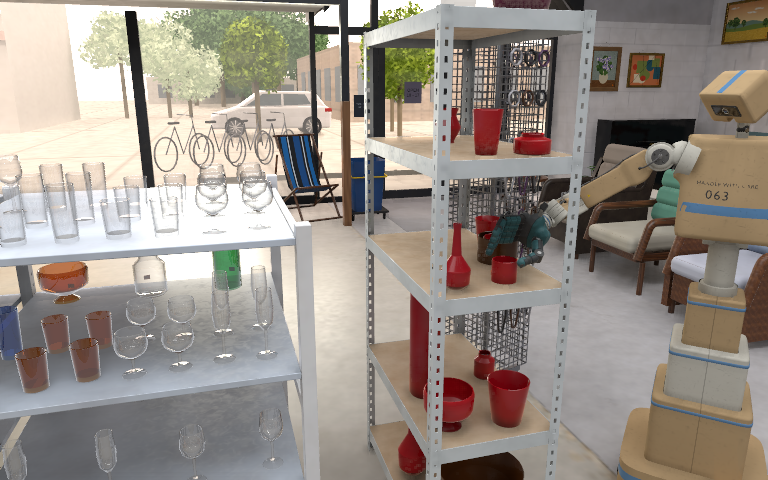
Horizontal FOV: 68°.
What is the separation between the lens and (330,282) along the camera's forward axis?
4.852 m

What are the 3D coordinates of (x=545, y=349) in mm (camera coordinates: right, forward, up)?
(1022, 3610, -693)

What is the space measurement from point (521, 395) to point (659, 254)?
10.640 ft

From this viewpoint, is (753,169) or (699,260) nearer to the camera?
(753,169)

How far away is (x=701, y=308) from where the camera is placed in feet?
6.788

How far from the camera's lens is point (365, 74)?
7.162 feet

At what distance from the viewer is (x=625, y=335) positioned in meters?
3.812

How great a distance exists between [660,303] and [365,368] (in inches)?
96.94

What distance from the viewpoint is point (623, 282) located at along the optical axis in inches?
190.83

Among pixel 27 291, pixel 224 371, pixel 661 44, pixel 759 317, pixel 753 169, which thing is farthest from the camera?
pixel 661 44

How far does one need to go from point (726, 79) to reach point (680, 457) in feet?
4.534

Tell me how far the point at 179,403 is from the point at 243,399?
22.4 cm

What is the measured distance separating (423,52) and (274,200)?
14771 millimetres

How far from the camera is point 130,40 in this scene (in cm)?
699.5

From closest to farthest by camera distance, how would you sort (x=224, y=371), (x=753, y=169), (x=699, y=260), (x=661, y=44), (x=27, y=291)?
1. (x=224, y=371)
2. (x=753, y=169)
3. (x=27, y=291)
4. (x=699, y=260)
5. (x=661, y=44)

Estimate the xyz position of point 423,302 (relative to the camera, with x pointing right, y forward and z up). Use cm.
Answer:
(12.0, 172.7, -18.9)

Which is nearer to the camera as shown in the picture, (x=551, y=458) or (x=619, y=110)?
(x=551, y=458)

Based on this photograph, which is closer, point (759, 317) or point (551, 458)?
point (551, 458)

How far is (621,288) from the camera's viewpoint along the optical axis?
470.3 centimetres

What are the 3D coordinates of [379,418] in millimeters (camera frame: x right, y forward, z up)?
(-23, 2859, -894)

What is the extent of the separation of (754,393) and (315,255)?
375.8 cm

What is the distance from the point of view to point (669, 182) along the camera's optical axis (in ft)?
16.197

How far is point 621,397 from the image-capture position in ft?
10.009
